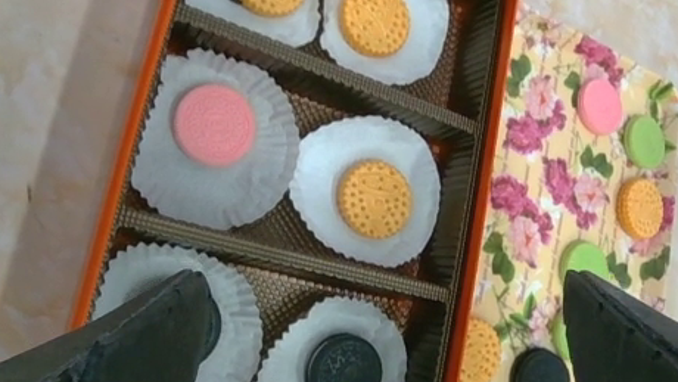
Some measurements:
If a tape measure were stretched from the pink cookie at (214, 115) to the black cookie at (344, 362), which way would it unroll in the image, right or left?

right

A bar sliding in from the left side of the image would reach which one last, the black cookie at (344, 362) or the pink cookie at (214, 115)?

the black cookie

Which way should the camera pan to push the flowered tray at (566, 167) further from the centre of the view, right or left?

left

